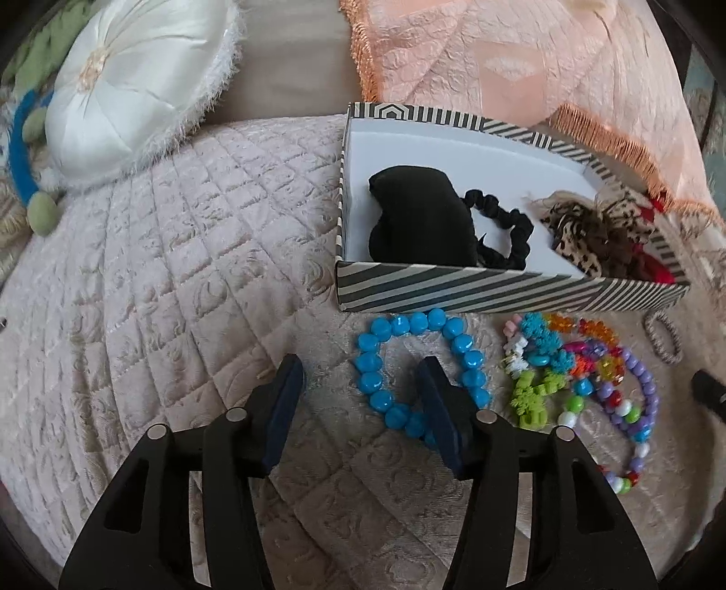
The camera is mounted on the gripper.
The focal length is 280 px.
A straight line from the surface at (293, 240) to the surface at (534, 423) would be 6 inches long.
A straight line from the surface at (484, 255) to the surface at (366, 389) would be 4 inches long.
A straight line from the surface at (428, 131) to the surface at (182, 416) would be 13 inches long.
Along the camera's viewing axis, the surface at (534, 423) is 4 inches out.
